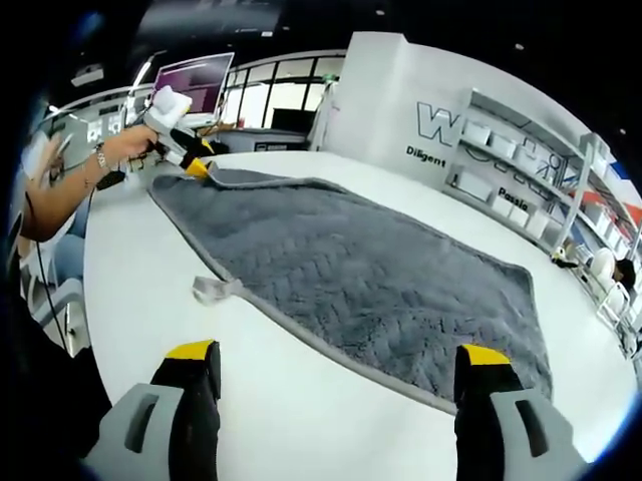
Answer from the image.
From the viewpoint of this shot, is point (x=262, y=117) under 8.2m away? yes
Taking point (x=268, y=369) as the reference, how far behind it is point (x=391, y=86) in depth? around 1.92m
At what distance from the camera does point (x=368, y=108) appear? around 2.26m
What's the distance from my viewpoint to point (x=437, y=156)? around 2.22m
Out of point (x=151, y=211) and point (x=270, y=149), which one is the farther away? point (x=270, y=149)
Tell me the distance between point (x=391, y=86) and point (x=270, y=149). around 1.74m
